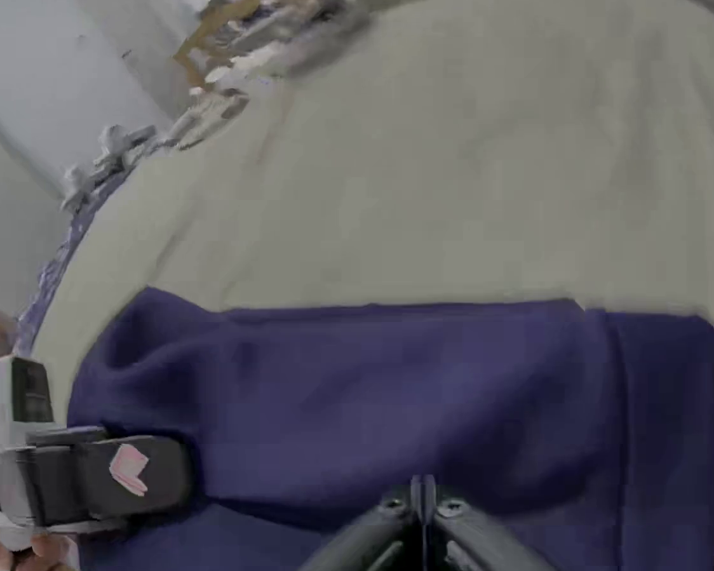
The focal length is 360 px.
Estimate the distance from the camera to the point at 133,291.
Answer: 45.8 centimetres.
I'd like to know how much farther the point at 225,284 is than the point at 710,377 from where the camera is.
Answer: 23.3 centimetres.
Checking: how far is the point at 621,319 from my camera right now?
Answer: 15.2 centimetres.
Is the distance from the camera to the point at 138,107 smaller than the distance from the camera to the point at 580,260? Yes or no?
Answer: No.
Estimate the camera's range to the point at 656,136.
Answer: 21.8 centimetres.
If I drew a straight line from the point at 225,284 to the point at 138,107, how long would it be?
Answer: 303.1 centimetres.
